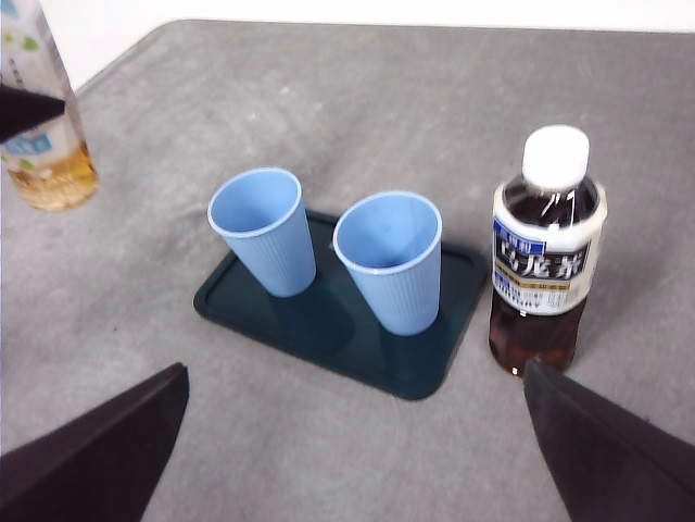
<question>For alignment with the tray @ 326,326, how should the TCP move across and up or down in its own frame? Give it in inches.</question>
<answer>left 1.1 in / down 5.8 in</answer>
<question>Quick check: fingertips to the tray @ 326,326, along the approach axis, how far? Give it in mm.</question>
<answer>approx. 291 mm</answer>
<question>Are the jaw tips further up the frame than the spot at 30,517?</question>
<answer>yes</answer>
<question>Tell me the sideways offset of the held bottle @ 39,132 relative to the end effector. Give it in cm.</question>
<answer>left 18.7 cm</answer>
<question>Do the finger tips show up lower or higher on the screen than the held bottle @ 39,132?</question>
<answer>lower</answer>
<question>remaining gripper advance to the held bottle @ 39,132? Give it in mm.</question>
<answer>approx. 193 mm</answer>
